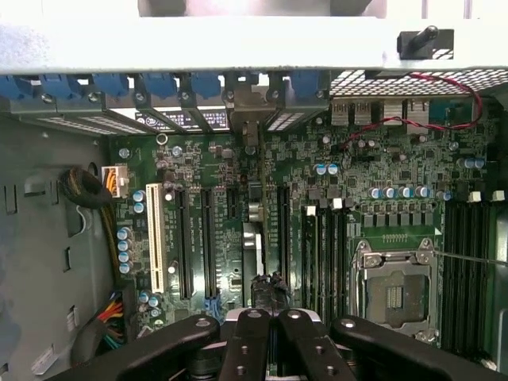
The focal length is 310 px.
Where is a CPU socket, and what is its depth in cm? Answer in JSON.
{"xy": [394, 283], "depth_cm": 26.6}
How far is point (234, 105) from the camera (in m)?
0.144
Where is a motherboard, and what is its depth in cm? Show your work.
Location: (350, 221)
Edge pixels: (117, 222), (489, 229)
Span in the image = sqrt((489 - 117)^2 + (229 - 222)^2) = 372 px
Actual span: about 31.3 cm
Depth = focal length * actual span / span in the image = 310 * 31.3 / 372 = 26.1 cm
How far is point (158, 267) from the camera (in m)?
0.244
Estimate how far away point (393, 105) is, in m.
0.226
